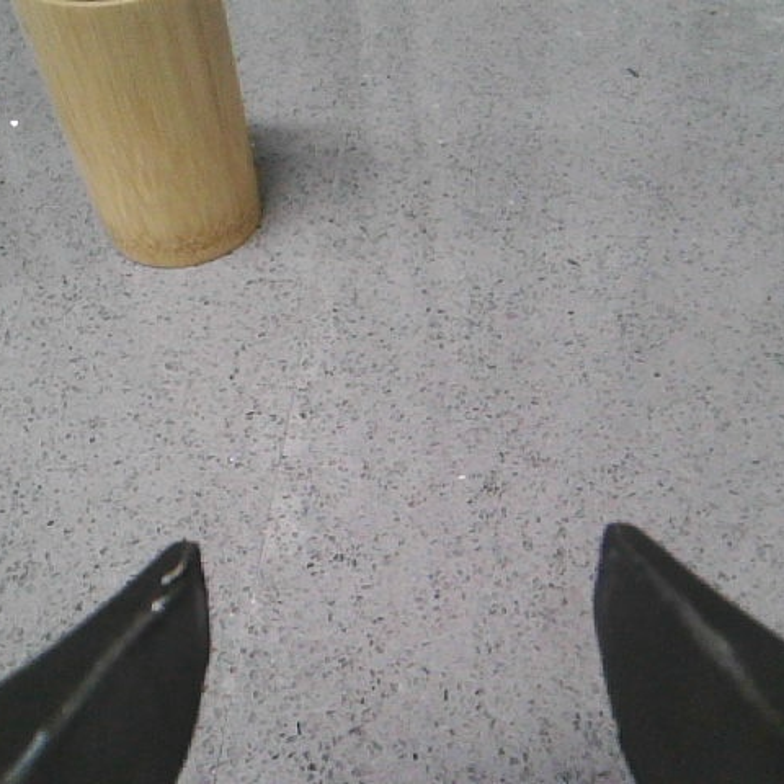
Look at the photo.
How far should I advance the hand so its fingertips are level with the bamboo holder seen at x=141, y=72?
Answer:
22.8 cm
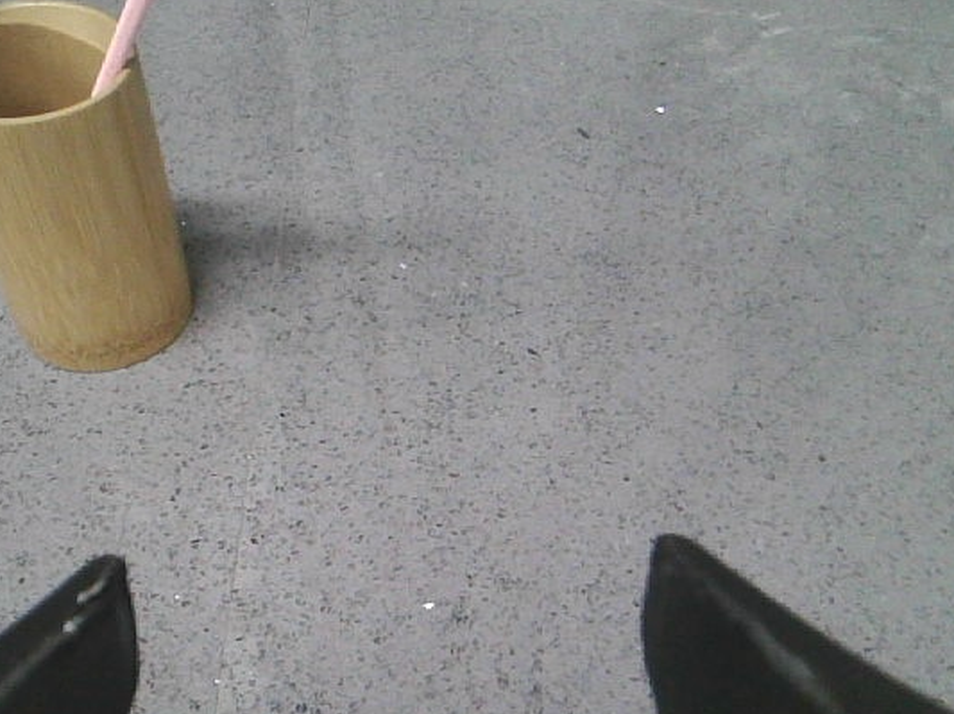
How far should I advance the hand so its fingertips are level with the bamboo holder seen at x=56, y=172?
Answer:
21.1 cm
